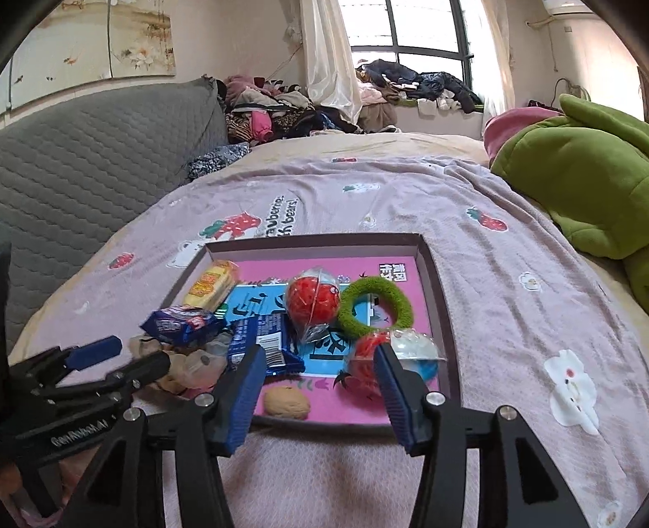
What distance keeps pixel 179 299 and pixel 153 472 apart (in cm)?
27.1

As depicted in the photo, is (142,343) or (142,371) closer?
(142,371)

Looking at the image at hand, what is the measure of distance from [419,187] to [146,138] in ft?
3.42

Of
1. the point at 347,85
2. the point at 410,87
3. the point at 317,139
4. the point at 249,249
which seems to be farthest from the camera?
the point at 410,87

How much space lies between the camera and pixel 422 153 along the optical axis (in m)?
0.83

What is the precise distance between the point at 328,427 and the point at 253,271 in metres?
0.23

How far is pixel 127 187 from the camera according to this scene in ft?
2.30

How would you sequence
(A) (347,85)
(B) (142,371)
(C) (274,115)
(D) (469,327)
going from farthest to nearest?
(A) (347,85) → (C) (274,115) → (D) (469,327) → (B) (142,371)

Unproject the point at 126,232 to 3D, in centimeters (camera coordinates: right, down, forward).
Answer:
(-55.0, -10.0, 55.7)

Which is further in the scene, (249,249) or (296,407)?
(249,249)

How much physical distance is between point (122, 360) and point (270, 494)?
23.8 centimetres

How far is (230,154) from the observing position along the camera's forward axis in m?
1.11

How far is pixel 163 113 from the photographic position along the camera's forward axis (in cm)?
87.7

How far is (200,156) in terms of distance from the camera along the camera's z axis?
1.08 m

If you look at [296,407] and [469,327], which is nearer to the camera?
[296,407]

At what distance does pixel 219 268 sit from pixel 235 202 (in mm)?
294

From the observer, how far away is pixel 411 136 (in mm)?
1156

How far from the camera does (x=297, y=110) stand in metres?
1.59

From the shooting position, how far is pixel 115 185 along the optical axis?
2.113 ft

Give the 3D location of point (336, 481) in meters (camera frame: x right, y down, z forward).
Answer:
(0.008, 0.146, 0.128)

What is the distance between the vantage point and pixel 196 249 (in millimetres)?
403

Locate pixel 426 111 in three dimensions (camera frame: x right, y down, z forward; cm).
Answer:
(100.3, -153.9, 209.2)

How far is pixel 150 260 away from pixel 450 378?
1.606 feet
